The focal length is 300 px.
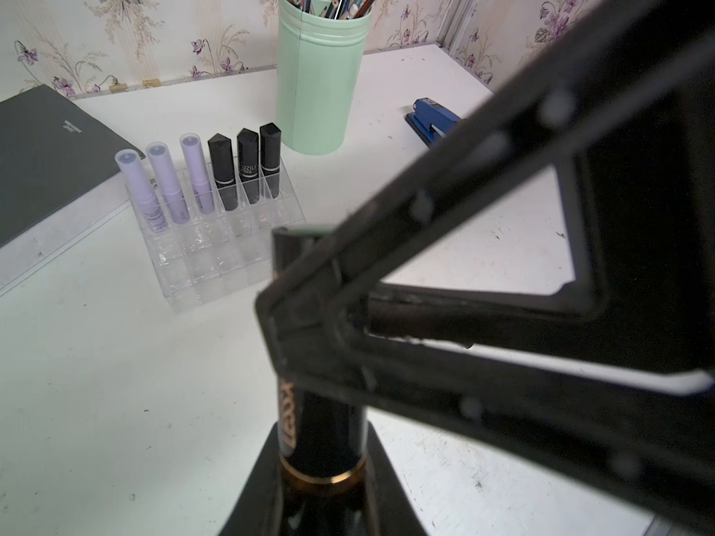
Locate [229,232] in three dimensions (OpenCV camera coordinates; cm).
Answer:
(-14.5, -3.8, 32.3)

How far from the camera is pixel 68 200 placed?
253mm

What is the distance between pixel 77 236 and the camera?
27.6 centimetres

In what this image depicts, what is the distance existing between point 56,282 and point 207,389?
17.6 centimetres

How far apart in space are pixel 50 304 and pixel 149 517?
0.19 m

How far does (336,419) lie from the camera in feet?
0.20

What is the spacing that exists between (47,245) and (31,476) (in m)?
0.18

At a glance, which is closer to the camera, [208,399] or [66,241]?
[208,399]

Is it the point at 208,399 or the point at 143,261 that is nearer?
the point at 208,399

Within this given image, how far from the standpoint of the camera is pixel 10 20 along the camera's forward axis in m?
0.31

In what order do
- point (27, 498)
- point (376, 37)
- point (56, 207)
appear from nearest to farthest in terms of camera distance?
point (27, 498) → point (56, 207) → point (376, 37)

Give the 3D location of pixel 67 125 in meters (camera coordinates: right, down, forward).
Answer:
(-0.316, -0.146, 0.292)

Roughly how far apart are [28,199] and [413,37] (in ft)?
2.52

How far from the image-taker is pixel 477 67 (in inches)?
29.27

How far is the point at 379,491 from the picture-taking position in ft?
0.21

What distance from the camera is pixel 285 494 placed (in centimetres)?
6.4

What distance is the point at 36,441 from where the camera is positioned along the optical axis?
0.20 m
